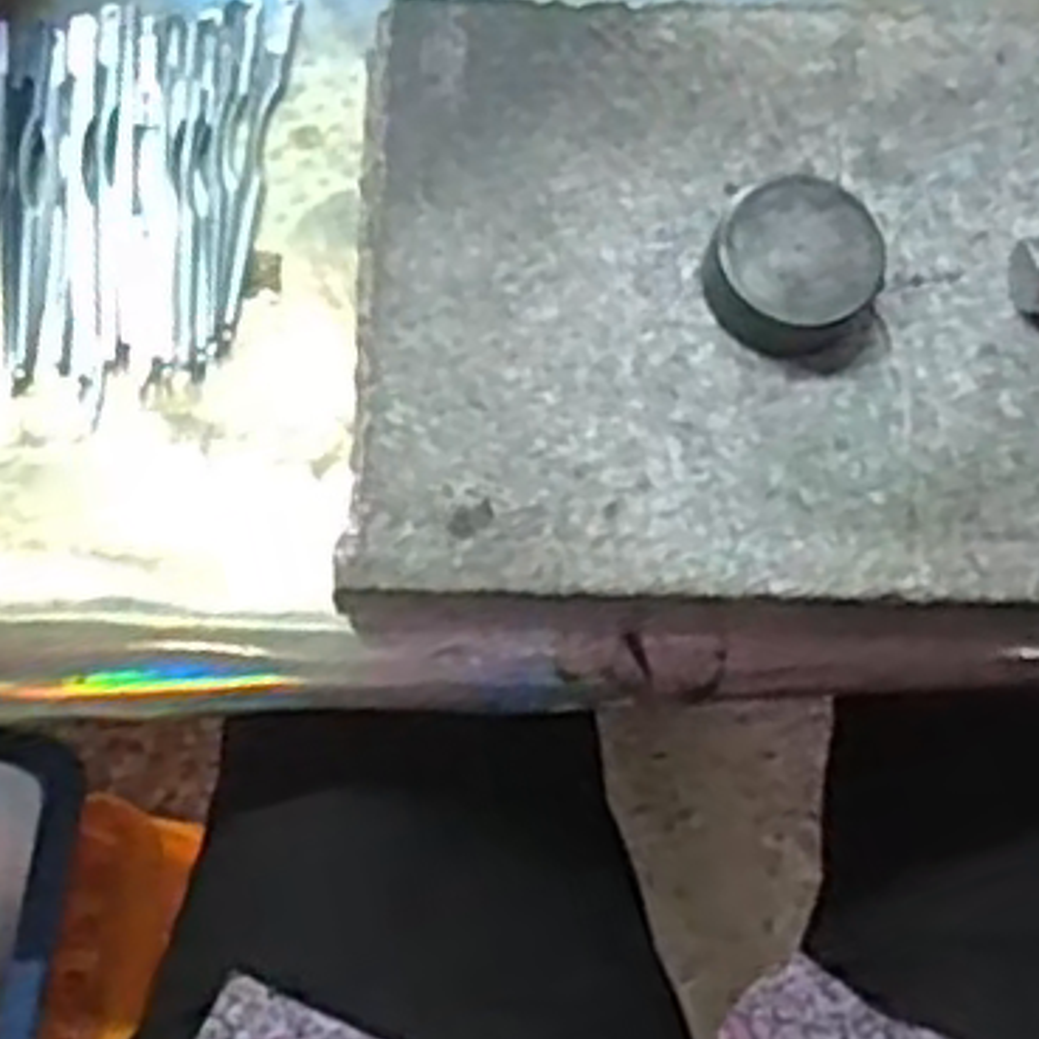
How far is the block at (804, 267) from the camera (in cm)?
36.8
